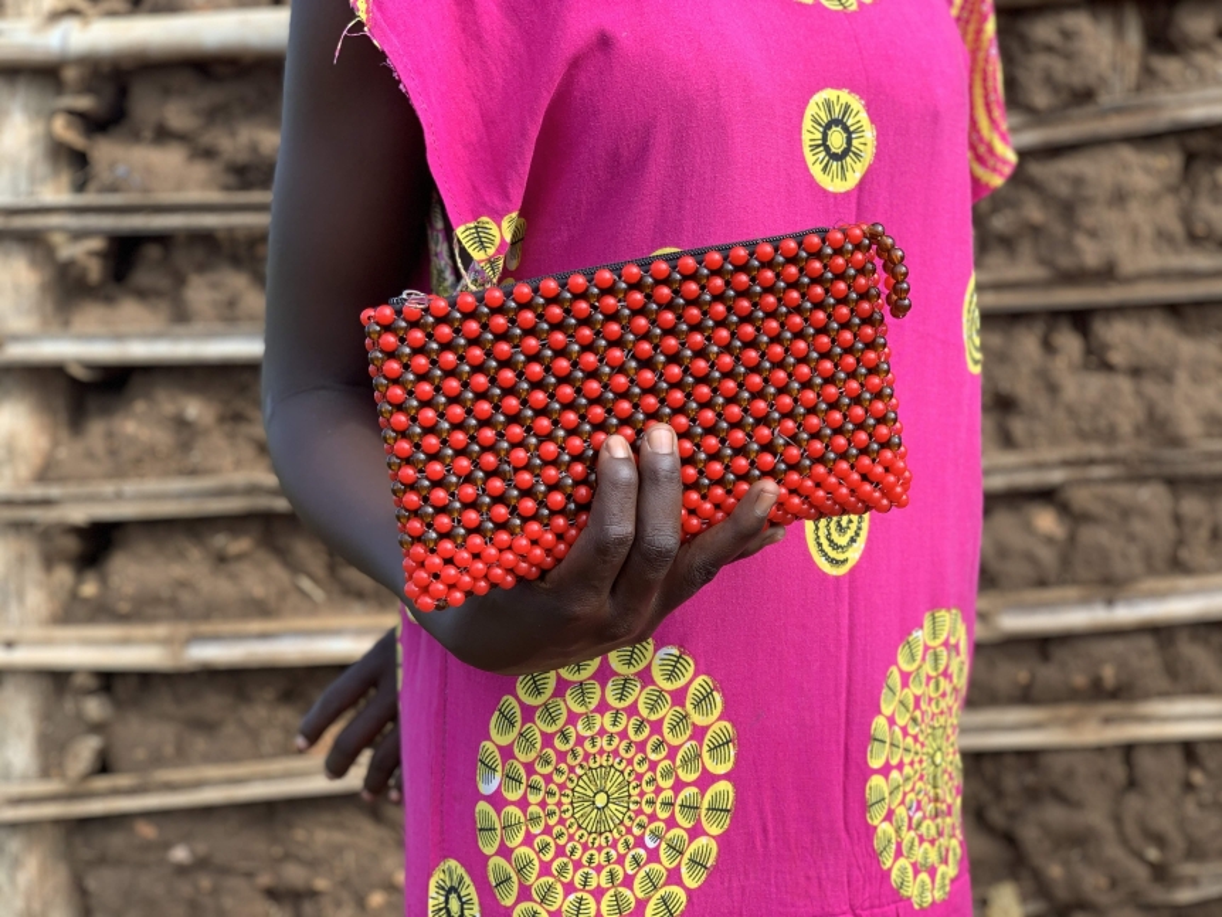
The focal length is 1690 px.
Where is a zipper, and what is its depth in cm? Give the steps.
Location: (635, 261)
Edges: (393, 299), (831, 227)
Apparent span = √((831 - 393)² + (299 - 227)²) = 444 px
Actual span ≈ 18.7 cm
Distance = focal length · actual span / apparent span = 1690 · 18.7 / 444 = 71.2 cm
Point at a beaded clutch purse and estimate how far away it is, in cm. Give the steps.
Location: (630, 373)
Edges: (387, 454), (910, 305)
Apparent span = √((910 - 387)² + (454 - 305)²) = 544 px
Actual span ≈ 22.8 cm
Distance = focal length · actual span / apparent span = 1690 · 22.8 / 544 = 70.8 cm
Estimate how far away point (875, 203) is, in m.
0.856
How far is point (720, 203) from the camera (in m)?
0.799
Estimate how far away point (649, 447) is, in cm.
69.0
